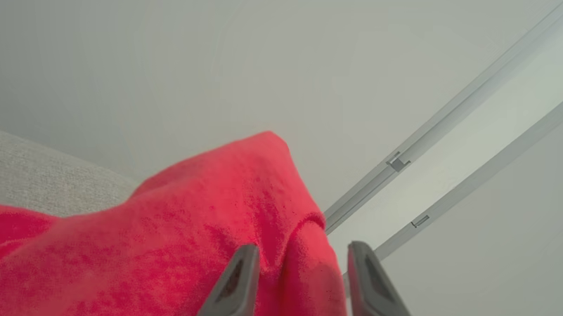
(1) Is the distance from the camera to the point at (356, 57) smaller than the distance from the camera to the point at (389, 149)? Reply YES or NO.
Solution: YES
(2) need distance the point at (545, 220) to the point at (356, 57)
[centimeters]
Solution: 40.5
(3) How far off is the point at (269, 3) from whoever took this picture (centimeters)?
Solution: 46.5
(4) What's the camera depth reading for the point at (180, 33) (centimeters)?
Solution: 45.7
